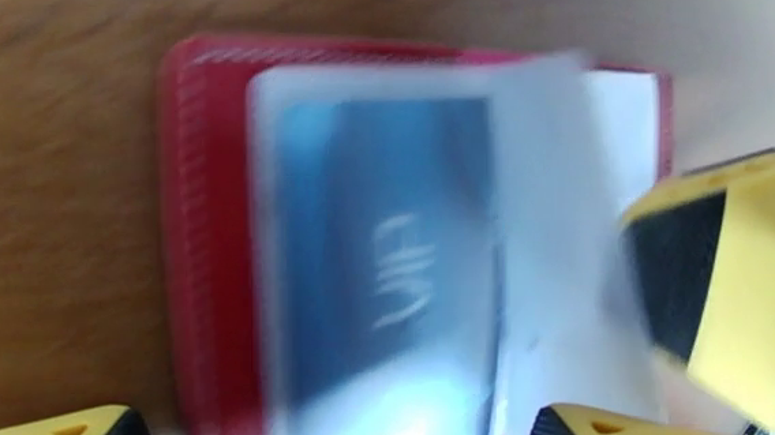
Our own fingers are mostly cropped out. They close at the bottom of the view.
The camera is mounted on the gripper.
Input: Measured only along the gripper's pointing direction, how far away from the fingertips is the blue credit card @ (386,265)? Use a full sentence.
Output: In the gripper's forward direction, the gap from the tips to the blue credit card @ (386,265) measures 2.6 centimeters.
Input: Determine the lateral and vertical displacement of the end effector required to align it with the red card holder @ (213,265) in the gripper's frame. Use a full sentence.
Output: To center the red card holder @ (213,265) on the tool axis, the gripper moves 2.4 centimeters to the left and 2.6 centimeters up.
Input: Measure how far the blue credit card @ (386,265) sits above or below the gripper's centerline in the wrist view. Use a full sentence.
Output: In the end effector's frame, the blue credit card @ (386,265)'s up/down displacement from the approach line is 1.7 centimeters up.
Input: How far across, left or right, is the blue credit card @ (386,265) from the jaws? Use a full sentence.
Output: The off-center distance of the blue credit card @ (386,265) from the gripper centerline is 0.5 centimeters to the right.
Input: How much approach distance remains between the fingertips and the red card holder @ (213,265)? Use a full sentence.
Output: The fingertips would come level with the red card holder @ (213,265) after a forward move of 1.3 centimeters.
